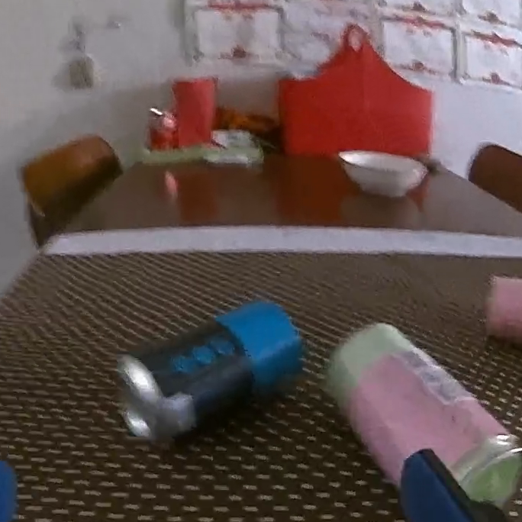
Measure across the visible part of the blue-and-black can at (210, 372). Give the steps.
Actual size ≈ 5.4 cm
Edges: (193, 331), (226, 410)
Size in the image = √((226 - 193)² + (410 - 331)²) = 86 px
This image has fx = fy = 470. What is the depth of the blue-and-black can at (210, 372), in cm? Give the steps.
Distance from the camera = focal length · actual size / size in the image = 470 · 5.4 / 86 = 29.5 cm
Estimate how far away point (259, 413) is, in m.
0.331
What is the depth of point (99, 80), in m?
1.264
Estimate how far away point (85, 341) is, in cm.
41.9
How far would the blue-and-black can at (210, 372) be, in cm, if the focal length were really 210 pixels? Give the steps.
Distance from the camera = focal length · actual size / size in the image = 210 · 5.4 / 86 = 13.2 cm
